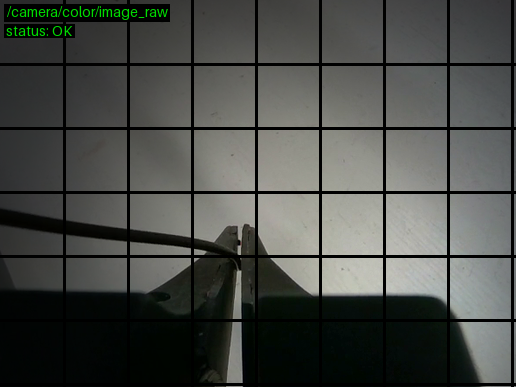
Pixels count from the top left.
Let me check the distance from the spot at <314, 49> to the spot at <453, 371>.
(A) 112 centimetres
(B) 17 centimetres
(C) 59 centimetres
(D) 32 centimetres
D
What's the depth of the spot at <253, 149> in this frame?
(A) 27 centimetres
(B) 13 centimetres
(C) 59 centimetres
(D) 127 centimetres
A
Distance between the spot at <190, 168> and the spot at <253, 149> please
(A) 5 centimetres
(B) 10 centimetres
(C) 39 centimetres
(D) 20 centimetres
A
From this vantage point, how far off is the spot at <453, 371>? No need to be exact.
3 centimetres.
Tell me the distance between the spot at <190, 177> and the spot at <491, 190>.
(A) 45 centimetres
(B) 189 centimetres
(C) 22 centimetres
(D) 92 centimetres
C
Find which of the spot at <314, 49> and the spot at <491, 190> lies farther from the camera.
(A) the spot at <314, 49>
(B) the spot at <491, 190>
A
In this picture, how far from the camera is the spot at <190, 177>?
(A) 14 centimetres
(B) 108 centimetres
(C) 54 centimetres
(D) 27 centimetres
D
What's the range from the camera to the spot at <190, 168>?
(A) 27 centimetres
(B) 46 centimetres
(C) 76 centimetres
A
